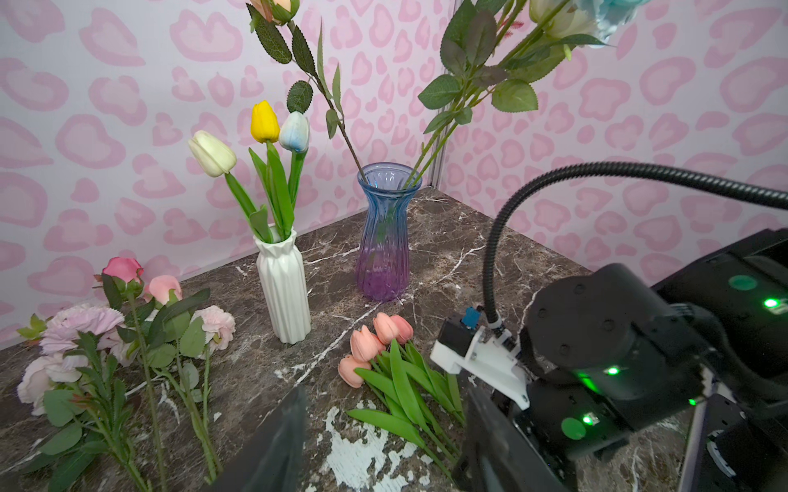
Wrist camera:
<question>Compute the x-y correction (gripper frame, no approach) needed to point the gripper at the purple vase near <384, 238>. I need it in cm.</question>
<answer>It's 0.1cm left and 11.0cm down.</answer>
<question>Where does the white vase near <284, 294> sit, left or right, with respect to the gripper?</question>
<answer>Left, that's it.</answer>
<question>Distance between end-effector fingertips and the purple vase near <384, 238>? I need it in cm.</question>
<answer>Distance is 36.8cm.</answer>
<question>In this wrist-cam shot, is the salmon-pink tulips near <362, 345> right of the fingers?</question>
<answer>no</answer>
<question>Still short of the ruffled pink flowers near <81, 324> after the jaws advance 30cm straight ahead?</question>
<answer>no</answer>
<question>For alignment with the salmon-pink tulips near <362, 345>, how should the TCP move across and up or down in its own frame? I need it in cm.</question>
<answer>The gripper should go 3.3cm left and 21.5cm down.</answer>
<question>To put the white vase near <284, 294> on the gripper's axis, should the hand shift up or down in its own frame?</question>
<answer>Move down.</answer>
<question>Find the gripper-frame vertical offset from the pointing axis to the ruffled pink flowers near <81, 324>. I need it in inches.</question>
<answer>It's 5.5in down.</answer>
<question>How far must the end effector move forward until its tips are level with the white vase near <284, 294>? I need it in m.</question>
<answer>Looks like 0.251m.</answer>
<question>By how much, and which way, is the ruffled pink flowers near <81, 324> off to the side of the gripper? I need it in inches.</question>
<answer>Roughly 14.2in left.</answer>
